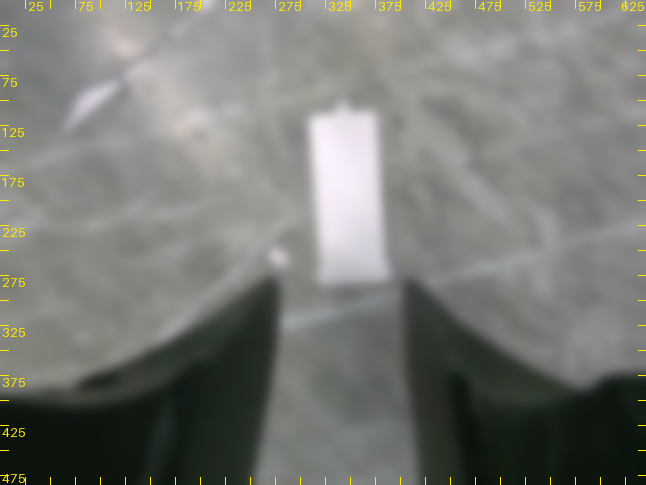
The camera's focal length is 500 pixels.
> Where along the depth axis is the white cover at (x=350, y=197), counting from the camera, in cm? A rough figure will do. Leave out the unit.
18
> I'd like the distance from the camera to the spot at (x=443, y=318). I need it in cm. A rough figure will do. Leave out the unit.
11
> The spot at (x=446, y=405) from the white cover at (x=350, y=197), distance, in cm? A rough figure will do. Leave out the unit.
12
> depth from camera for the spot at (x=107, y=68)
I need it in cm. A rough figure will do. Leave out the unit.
18
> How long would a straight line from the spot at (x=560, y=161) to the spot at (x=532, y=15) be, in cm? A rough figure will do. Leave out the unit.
5
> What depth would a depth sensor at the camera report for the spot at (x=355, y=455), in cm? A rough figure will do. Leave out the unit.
20
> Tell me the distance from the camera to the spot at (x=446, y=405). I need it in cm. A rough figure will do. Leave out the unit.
7
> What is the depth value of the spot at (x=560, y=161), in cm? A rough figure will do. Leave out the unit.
17
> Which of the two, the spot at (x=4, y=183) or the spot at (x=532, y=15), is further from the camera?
spot at (x=4, y=183)
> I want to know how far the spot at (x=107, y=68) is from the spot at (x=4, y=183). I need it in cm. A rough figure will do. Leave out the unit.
6
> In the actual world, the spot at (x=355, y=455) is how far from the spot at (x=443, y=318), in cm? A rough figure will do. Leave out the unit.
12
